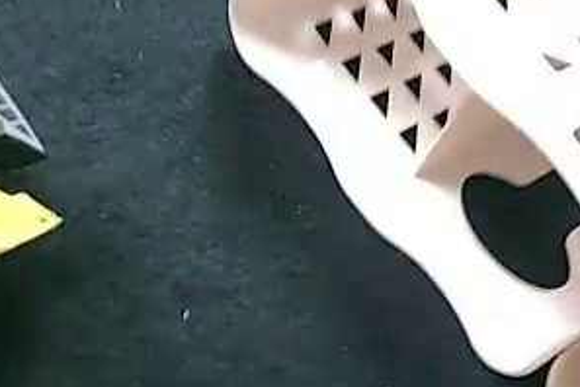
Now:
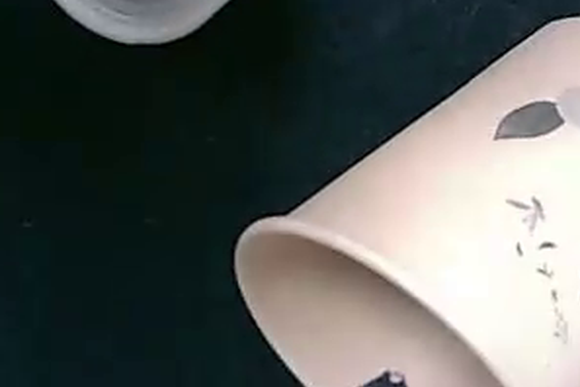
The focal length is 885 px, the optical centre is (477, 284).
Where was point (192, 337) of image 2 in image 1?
out of view
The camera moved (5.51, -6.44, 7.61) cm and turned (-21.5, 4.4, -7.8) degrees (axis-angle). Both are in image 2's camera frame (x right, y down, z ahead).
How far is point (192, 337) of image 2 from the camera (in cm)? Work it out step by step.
In image 1: out of view, so can't triangulate
Depth by eye ≈ 18.7 cm
